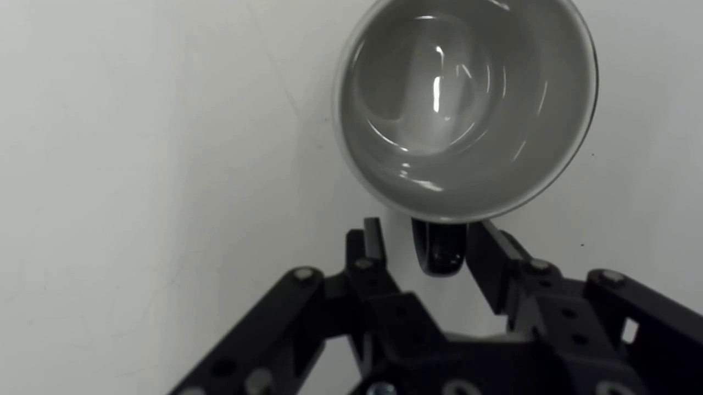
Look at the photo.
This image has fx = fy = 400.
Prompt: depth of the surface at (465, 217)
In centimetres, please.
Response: 15.1

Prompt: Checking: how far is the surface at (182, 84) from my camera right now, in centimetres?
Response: 22.9

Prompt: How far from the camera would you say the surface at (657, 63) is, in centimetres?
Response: 21.8

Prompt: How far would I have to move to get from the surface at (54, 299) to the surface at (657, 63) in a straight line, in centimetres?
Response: 39.6

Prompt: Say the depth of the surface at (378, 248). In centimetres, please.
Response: 14.1

